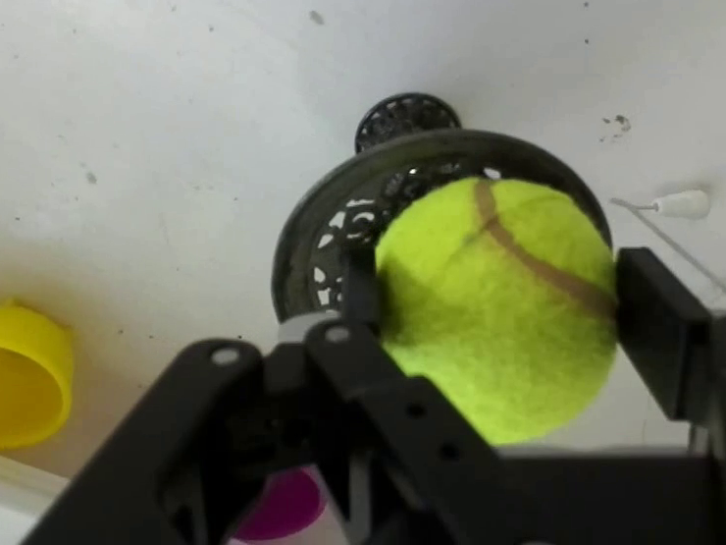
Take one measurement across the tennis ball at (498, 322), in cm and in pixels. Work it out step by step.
Real size ≈ 5.7 cm
Edge pixels: (489, 180), (507, 442)
Size in pixels = √((507 - 489)² + (442 - 180)²) = 263 px
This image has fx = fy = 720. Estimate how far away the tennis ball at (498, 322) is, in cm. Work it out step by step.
Distance = focal length × real size / size in pixels = 720 × 5.7 / 263 = 15.6 cm
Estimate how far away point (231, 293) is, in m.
0.303
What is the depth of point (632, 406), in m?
0.355
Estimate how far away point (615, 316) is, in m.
0.160
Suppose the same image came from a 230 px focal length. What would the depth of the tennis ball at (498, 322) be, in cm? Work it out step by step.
Distance = focal length × real size / size in pixels = 230 × 5.7 / 263 = 5.0 cm
